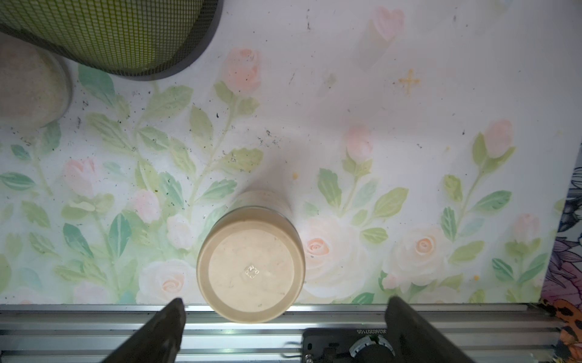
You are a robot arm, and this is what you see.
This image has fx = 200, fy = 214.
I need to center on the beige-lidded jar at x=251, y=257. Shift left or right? Left.
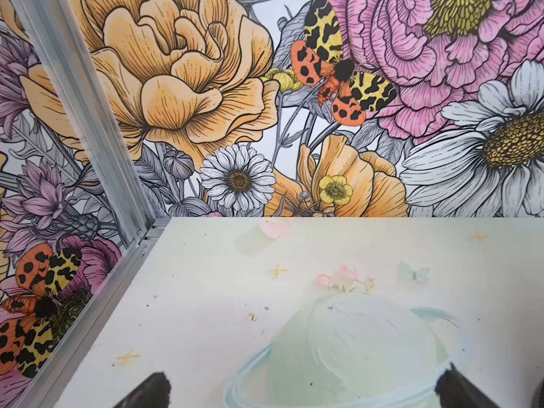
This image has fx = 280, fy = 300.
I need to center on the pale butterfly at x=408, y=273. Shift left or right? Right.
